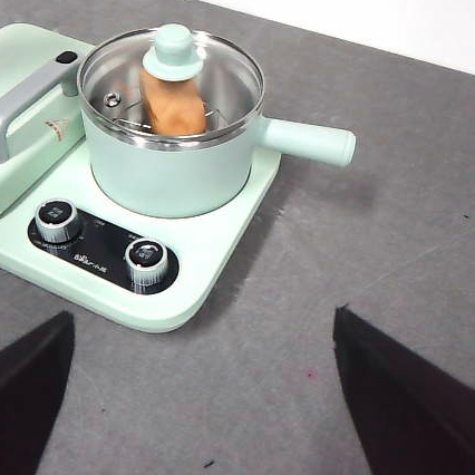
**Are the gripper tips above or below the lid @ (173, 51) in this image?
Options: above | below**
below

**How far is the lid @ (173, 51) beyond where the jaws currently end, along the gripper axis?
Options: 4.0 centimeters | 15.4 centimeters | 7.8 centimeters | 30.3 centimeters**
30.3 centimeters

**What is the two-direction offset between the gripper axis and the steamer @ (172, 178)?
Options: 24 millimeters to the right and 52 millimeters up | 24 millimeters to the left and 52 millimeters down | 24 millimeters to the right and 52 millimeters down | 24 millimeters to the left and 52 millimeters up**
24 millimeters to the left and 52 millimeters down

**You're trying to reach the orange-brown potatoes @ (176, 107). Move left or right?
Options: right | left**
left

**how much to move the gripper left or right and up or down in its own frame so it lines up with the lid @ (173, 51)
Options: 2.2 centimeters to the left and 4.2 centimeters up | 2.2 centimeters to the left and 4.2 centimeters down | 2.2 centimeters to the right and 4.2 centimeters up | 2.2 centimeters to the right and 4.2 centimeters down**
2.2 centimeters to the left and 4.2 centimeters up

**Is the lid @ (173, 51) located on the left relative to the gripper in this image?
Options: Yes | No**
Yes

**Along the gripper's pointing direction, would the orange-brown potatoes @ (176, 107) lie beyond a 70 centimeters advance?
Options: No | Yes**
No

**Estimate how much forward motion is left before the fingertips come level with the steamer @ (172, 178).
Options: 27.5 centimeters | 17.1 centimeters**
27.5 centimeters

